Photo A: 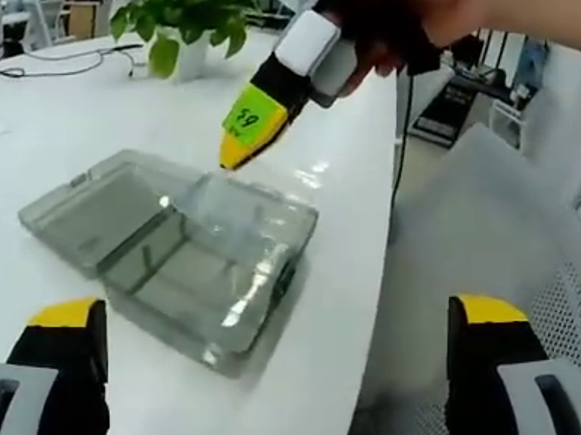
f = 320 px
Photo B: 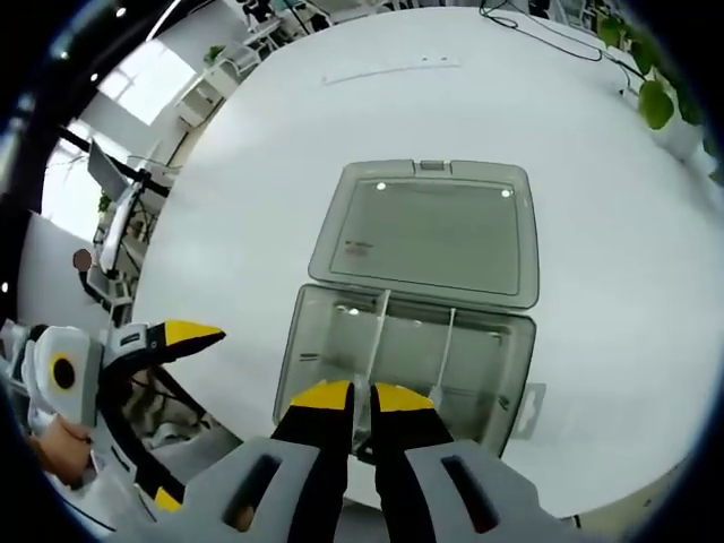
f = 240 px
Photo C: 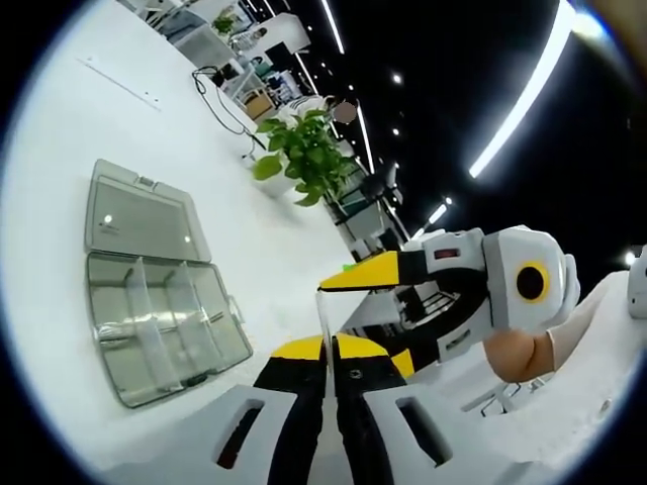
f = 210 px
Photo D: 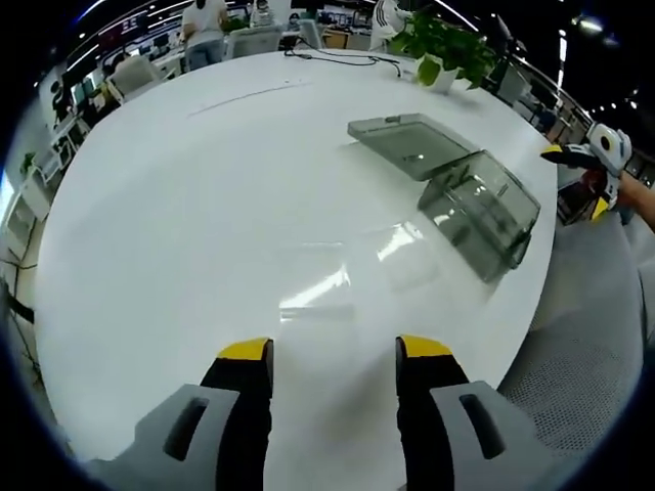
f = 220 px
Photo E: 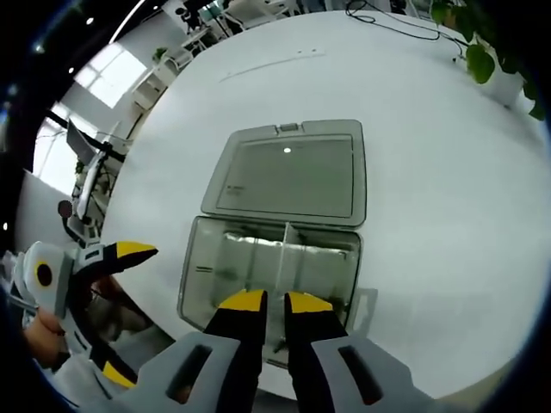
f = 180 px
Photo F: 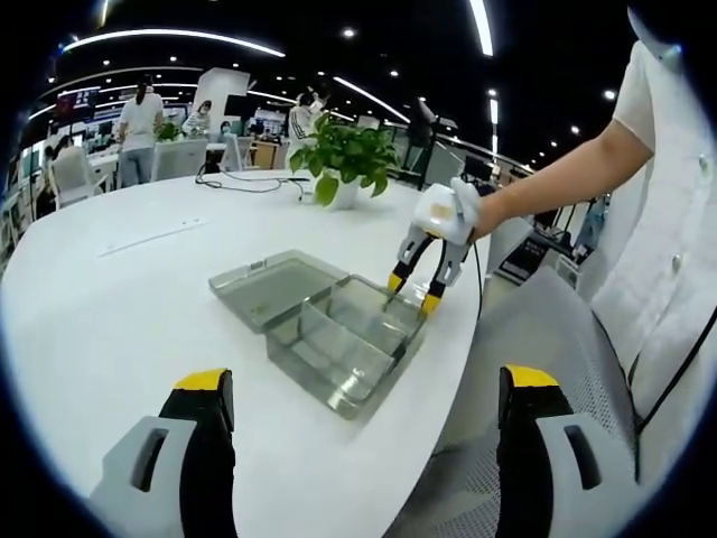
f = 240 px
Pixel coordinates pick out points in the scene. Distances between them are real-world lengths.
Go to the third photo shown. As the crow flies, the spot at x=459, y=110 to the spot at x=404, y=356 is 356 cm.
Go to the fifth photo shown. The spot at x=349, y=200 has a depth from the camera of 15 cm.
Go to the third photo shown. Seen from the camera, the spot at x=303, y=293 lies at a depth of 54 cm.
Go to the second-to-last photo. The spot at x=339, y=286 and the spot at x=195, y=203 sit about 22 cm from each other.
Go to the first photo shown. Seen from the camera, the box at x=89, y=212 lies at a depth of 25 cm.
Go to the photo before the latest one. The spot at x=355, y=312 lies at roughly 14 cm from the camera.
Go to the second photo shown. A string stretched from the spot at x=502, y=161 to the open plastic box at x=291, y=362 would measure 26 cm.
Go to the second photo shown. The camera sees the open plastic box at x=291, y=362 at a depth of 16 cm.
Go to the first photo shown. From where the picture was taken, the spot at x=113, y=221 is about 25 cm away.
